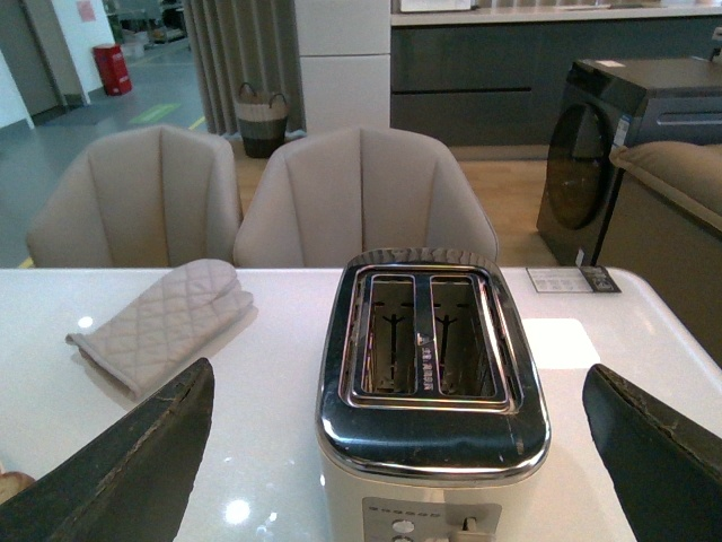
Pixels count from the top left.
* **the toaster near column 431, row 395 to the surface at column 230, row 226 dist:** 67.6 cm
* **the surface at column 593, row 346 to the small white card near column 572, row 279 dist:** 16.0 cm
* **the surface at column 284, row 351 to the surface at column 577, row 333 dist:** 41.4 cm
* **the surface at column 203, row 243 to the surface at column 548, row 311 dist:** 69.1 cm
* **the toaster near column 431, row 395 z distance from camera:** 30.2 cm
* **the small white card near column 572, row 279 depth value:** 74.5 cm
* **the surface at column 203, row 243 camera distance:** 95.7 cm
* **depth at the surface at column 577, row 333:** 63.9 cm
